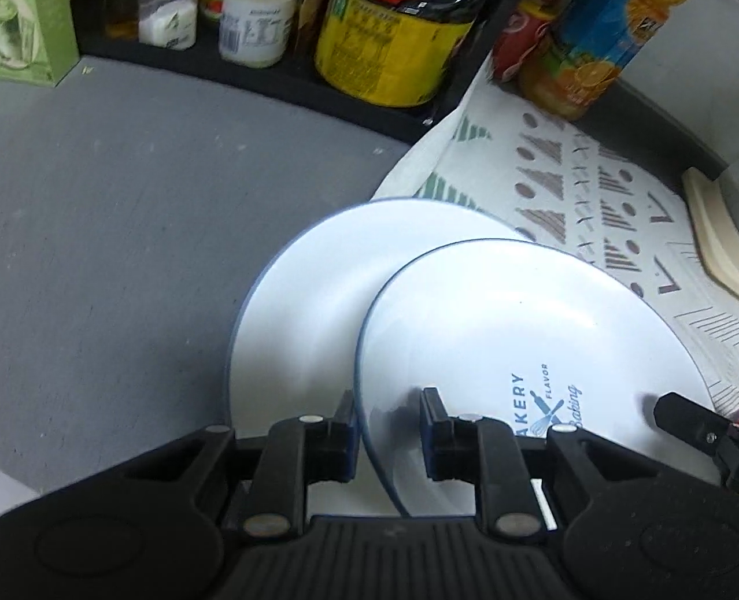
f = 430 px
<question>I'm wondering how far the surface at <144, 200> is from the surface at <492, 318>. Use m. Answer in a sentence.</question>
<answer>The actual distance between the surface at <492, 318> and the surface at <144, 200> is close to 0.215 metres.</answer>
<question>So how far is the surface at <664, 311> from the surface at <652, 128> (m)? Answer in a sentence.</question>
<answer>The estimated distance from the surface at <652, 128> to the surface at <664, 311> is 0.251 metres.</answer>
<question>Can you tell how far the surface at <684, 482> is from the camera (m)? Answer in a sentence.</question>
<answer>In this image, the depth of the surface at <684, 482> is roughly 0.059 metres.</answer>
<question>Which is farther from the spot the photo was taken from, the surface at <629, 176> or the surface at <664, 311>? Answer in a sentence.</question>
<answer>Out of the surface at <629, 176> and the surface at <664, 311>, the one further from the camera is the surface at <629, 176>.</answer>
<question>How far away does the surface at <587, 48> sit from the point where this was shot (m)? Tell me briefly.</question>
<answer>The depth of the surface at <587, 48> is 0.302 metres.</answer>
